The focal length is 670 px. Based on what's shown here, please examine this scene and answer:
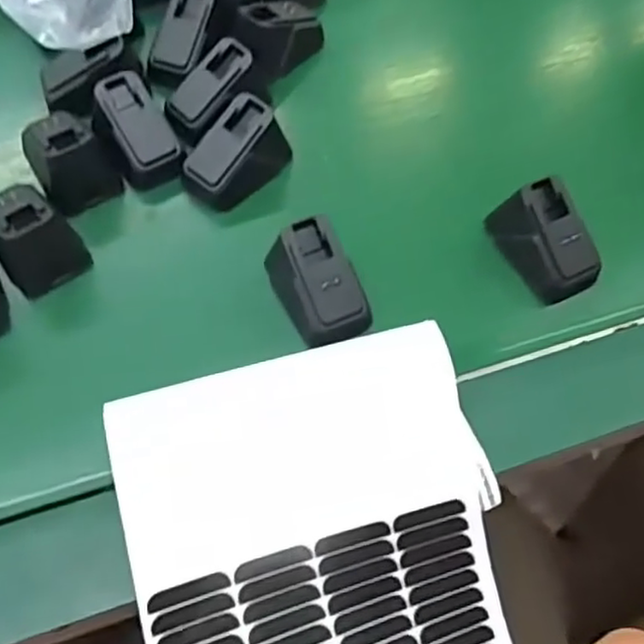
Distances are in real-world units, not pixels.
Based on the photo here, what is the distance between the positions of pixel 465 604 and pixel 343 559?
0.066 m

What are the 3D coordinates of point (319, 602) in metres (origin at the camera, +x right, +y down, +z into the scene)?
(-0.001, 0.130, 0.319)

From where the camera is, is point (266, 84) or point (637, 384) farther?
point (266, 84)

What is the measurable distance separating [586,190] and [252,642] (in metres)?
1.153

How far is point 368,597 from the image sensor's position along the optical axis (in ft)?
1.070

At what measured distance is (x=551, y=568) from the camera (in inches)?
39.55

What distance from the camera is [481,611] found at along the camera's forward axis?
0.339 m

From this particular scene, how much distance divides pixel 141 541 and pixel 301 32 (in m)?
0.350

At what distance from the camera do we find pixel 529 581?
3.320 ft

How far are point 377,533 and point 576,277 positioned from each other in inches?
7.24

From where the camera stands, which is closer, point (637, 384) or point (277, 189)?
point (637, 384)

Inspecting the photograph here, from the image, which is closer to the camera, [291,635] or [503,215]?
[291,635]

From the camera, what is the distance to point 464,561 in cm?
33.9

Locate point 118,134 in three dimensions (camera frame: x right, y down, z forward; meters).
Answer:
(-0.126, -0.116, 0.410)

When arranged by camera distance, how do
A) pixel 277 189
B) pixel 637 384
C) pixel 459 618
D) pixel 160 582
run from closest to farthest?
pixel 160 582 → pixel 459 618 → pixel 637 384 → pixel 277 189

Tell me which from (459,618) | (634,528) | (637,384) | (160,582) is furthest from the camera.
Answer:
(634,528)

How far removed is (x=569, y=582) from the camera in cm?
99.7

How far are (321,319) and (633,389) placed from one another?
0.191 meters

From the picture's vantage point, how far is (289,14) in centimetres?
46.5

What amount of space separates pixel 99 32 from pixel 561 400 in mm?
382

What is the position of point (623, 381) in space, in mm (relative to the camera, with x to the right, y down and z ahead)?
(179, 35, 402)

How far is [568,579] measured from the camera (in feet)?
3.275

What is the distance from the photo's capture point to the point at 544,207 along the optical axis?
390 mm
